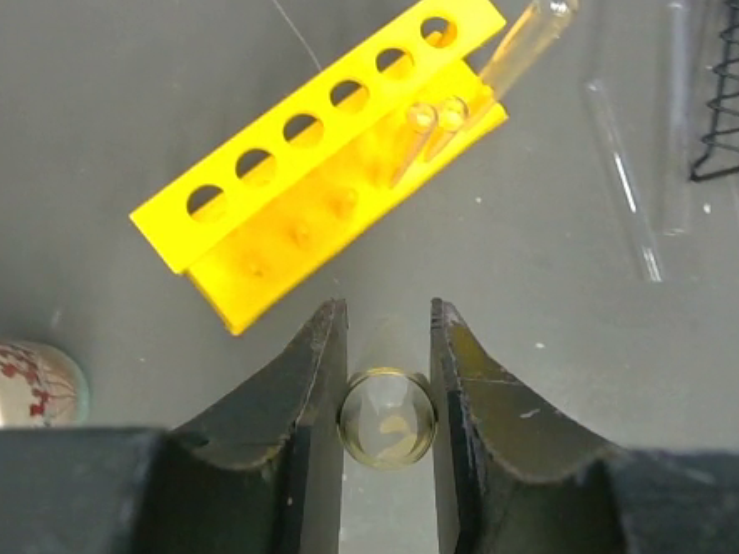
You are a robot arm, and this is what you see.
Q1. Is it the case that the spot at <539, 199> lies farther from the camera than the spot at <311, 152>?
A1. yes

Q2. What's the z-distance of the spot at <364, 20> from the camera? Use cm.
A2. 44.4

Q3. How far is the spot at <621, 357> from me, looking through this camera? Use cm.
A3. 44.5

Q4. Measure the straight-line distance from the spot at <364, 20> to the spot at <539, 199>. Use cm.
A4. 17.4

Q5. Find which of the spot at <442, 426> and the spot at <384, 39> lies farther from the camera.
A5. spot at <384, 39>

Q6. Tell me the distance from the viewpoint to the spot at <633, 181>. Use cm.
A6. 45.3

